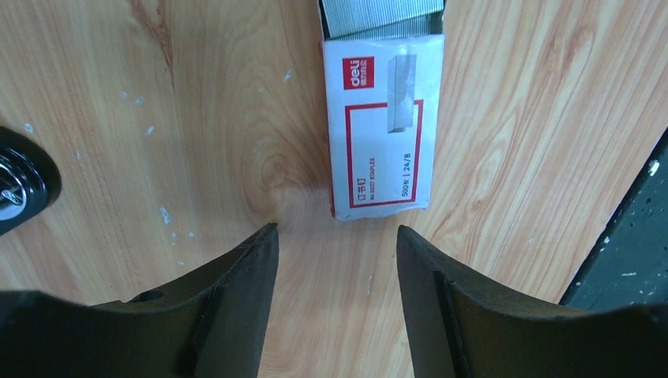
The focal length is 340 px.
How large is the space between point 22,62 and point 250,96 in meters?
0.07

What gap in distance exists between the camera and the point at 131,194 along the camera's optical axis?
0.446ft

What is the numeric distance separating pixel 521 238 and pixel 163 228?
16.9 cm

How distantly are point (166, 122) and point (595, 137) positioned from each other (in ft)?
0.57

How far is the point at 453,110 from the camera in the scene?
131 millimetres

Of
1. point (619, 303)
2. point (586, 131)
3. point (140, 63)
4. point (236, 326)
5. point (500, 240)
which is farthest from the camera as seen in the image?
point (619, 303)

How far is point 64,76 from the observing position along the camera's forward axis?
0.11m

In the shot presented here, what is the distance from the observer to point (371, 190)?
5.24 inches

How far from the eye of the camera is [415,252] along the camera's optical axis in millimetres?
113

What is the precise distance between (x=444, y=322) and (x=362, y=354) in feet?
0.47

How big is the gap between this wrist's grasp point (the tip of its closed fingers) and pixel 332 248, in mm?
15

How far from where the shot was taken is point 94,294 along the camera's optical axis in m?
0.16

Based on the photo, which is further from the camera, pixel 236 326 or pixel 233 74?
pixel 233 74

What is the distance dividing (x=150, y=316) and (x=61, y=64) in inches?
4.15

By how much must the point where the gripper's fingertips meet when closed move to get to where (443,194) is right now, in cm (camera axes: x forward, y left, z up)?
(0.2, -4.7, 1.6)

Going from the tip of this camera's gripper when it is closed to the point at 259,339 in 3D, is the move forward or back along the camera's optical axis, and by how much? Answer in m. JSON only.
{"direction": "back", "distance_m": 0.035}

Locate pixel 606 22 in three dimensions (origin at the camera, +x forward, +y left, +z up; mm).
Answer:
(119, -94, 60)

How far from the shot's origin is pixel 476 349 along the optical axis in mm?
64

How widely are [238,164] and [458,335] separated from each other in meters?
0.10

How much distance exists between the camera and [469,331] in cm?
6.7

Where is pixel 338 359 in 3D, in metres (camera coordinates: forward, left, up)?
(0.209, 0.001, -0.103)

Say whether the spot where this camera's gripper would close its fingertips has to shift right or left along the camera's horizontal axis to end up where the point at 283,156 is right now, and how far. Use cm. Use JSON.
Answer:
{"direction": "left", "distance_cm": 2.1}

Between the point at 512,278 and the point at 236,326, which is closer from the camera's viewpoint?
the point at 236,326

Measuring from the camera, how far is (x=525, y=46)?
0.396 ft

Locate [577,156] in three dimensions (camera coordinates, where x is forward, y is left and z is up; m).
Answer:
(0.148, -0.104, 0.016)

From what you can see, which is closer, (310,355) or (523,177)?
(523,177)

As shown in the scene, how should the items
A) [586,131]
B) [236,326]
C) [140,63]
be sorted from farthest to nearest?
[586,131] > [140,63] > [236,326]
